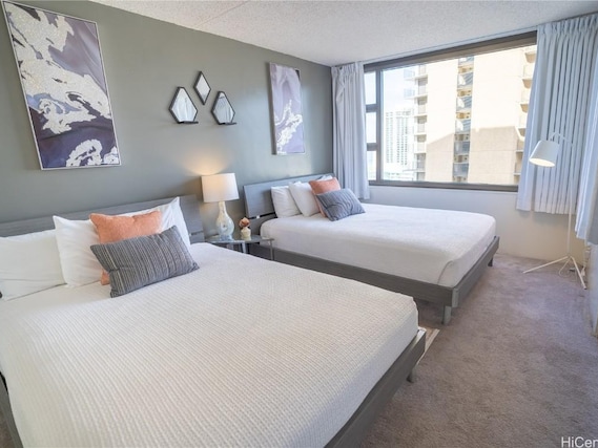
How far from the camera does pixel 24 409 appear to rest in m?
1.08

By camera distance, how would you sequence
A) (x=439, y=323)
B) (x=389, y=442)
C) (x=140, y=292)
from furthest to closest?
1. (x=439, y=323)
2. (x=140, y=292)
3. (x=389, y=442)

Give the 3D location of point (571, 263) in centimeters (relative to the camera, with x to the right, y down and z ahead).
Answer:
(292, 43, 322)

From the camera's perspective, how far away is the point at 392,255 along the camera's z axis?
245 centimetres

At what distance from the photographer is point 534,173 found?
128 inches

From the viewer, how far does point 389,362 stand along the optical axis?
53.9 inches

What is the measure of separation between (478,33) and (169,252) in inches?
144

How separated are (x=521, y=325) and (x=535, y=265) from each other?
1.40 m

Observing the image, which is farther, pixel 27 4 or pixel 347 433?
pixel 27 4

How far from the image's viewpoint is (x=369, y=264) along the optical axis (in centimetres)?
260

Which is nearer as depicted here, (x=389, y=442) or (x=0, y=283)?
(x=389, y=442)

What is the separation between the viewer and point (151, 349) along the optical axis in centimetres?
126

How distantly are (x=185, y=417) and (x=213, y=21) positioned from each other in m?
3.01

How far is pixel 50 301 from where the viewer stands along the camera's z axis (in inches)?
70.5

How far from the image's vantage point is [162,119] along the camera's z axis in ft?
9.17

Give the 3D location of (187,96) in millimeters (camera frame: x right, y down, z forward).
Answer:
(-1021, -1182, 2917)

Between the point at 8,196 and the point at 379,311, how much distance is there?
244 cm

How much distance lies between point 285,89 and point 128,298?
300 cm

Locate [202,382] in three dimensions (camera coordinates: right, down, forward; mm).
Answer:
(-321, 532, 1057)

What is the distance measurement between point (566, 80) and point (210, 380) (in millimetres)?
3966

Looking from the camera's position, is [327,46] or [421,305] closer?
[421,305]

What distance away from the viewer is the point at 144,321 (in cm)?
150

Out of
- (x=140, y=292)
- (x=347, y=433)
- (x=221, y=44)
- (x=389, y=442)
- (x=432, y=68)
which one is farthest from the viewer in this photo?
(x=432, y=68)
